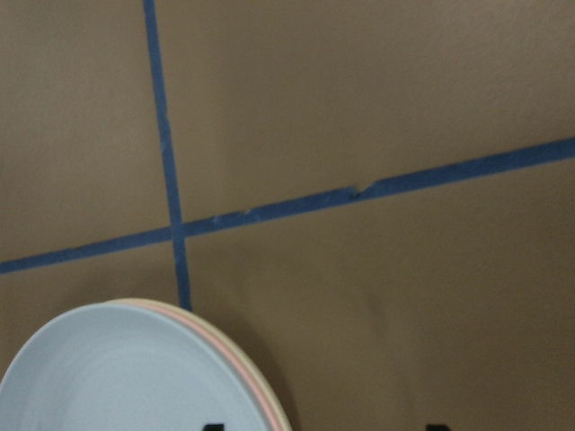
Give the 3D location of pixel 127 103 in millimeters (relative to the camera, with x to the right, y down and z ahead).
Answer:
(-119, -82, 307)

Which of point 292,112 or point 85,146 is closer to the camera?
point 292,112

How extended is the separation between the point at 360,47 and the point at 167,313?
0.19 m

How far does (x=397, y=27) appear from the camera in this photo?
9.34 inches

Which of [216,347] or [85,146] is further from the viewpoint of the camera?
[85,146]

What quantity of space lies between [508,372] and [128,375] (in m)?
0.23

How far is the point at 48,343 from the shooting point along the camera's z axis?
27.8 centimetres

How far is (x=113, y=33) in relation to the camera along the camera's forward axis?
31.6 cm

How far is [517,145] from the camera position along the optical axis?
211mm

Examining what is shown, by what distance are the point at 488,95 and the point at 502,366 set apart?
0.458 feet

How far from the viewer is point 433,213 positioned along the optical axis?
225mm

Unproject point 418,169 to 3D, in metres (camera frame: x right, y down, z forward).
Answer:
(0.071, -0.025, 0.229)

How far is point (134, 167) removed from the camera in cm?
30.1

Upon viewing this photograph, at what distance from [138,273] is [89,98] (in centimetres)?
14.3

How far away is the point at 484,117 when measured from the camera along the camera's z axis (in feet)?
0.71

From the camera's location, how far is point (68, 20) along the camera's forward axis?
13.17 inches

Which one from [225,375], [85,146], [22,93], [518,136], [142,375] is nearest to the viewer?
[518,136]

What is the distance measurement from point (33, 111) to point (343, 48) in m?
0.26

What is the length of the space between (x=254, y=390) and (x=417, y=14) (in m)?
0.23

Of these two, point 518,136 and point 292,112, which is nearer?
point 518,136

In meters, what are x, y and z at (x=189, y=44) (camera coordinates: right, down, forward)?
(-0.069, -0.119, 0.290)

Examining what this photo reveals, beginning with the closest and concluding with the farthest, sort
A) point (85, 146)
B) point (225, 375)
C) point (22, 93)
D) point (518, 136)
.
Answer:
point (518, 136) → point (225, 375) → point (85, 146) → point (22, 93)

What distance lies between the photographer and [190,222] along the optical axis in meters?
0.28
